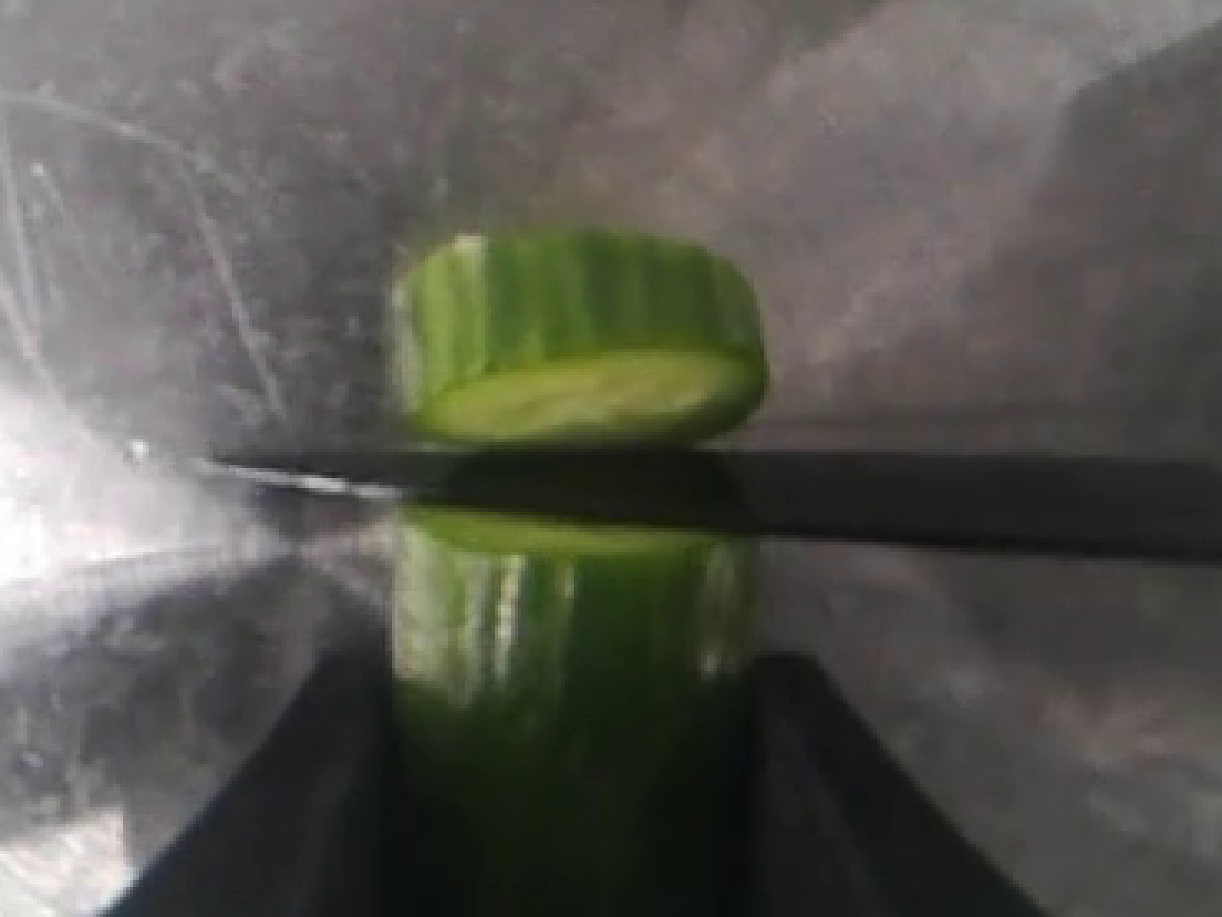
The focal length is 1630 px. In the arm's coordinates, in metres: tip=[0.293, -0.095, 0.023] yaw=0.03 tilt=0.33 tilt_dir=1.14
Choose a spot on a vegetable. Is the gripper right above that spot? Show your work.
Vegetable: pixel (569, 882)
Spot straight below the gripper: (566, 773)
Gap right in the picture ≈ -0.003 m
Gap up in the picture ≈ 0.000 m
Picture right, in the arm's axes = (cos(yaw), sin(yaw)) = (cos(0.03), sin(0.03)) = (1.000, 0.030)
Picture up, in the arm's axes = (-sin(yaw), cos(yaw)) = (-0.030, 1.000)
Move = gap right × picture right + gap up × picture up = -0.003 × (1.000, 0.030) + 0.000 × (-0.030, 1.000) = (-0.003, 0.000) m
New position = tip + move = (0.293, -0.095) + (-0.003, 0.000) = (0.290, -0.095) m
Length of the move = √((-0.003)² + 0.000²) = 0.003 m
Lined up (within 0.02 m)? 0.003 < 0.02, so yes
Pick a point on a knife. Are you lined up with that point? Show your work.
Knife: pixel (1044, 503)
Spot straight below the gripper: (566, 773)
Gap right in the picture ≈ 0.038 m
Gap up in the picture ≈ 0.018 m
Picture right, in the arm's axes = (cos(yaw), sin(yaw)) = (cos(0.03), sin(0.03)) = (1.000, 0.030)
Picture up, in the arm's axes = (-sin(yaw), cos(yaw)) = (-0.030, 1.000)
Move = gap right × picture right + gap up × picture up = 0.038 × (1.000, 0.030) + 0.018 × (-0.030, 1.000) = (0.037, 0.019) m
New position = tip + move = (0.293, -0.095) + (0.037, 0.019) = (0.330, -0.076) m
Length of the move = √(0.037² + 0.019²) = 0.042 m
Lined up (within 0.02 m)? 0.042 ≥ 0.02, so no
